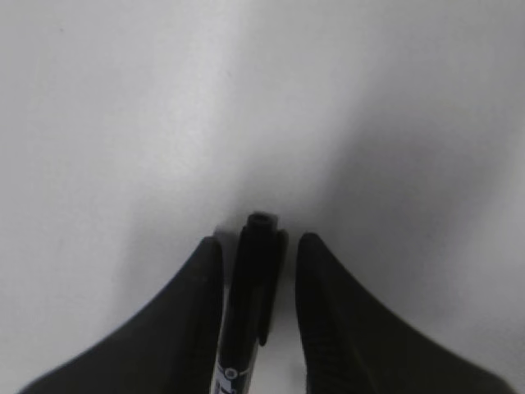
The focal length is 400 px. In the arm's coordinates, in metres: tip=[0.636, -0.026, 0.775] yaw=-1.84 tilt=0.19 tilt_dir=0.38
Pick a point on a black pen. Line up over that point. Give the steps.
Black pen: at (261, 248)
Spot straight below the gripper: (260, 266)
Gap right in the image ≈ 0.001 m
Gap up in the image ≈ 0.009 m
Image right, in the arm's axes = (cos(yaw), sin(yaw)) = (cos(-1.84), sin(-1.84)) = (-0.266, -0.964)
Image up, in the arm's axes = (-sin(yaw), cos(yaw)) = (0.964, -0.266)
Move = gap right × image right + gap up × image up = 0.001 × (-0.266, -0.964) + 0.009 × (0.964, -0.266) = (0.008, -0.003) m
New position = tip + move = (0.636, -0.026) + (0.008, -0.003) = (0.644, -0.029) m
Length of the move = √(0.008² + (-0.003)²) = 0.009 m
Lined up already (within 0.02 m)? 0.009 < 0.02, so yes
